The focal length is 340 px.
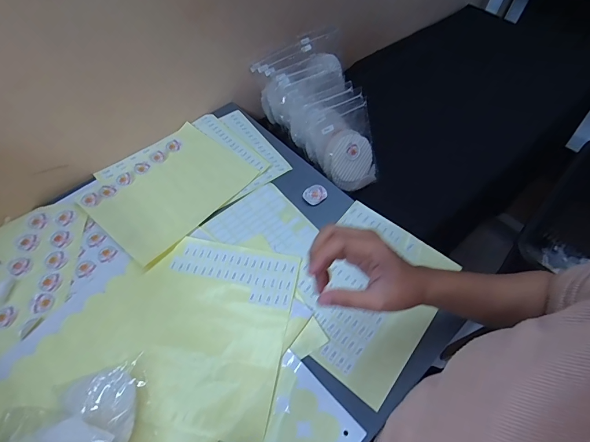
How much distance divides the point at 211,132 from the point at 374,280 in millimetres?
392

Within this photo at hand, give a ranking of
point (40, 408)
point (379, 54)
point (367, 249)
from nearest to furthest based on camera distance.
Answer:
point (367, 249) → point (40, 408) → point (379, 54)

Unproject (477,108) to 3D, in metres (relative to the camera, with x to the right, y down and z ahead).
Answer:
(0.680, -0.419, 1.251)

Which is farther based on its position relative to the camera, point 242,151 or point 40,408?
point 242,151

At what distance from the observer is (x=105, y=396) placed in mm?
325

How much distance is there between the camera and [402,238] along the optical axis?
45.7 cm

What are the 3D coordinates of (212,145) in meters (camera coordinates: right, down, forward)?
(-0.133, -0.122, 0.544)

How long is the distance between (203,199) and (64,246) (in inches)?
7.39

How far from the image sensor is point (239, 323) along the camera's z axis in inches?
15.18

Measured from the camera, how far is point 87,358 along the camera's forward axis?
36.2cm

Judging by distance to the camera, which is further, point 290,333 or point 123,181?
point 123,181

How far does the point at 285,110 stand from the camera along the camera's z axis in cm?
57.7

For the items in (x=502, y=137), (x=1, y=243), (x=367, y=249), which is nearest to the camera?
(x=367, y=249)

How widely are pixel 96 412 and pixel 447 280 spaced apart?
35.4 centimetres

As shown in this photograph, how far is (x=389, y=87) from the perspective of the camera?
3.714 ft

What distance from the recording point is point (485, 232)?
5.193 ft

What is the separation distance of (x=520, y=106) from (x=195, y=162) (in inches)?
45.76

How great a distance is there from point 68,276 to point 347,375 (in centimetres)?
36.0

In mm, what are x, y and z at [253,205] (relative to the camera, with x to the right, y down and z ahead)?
(-59, -23, 481)

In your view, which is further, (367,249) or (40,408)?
(40,408)

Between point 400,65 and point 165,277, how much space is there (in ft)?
3.035

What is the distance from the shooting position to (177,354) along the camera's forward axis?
14.34 inches

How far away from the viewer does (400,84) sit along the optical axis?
3.692 ft
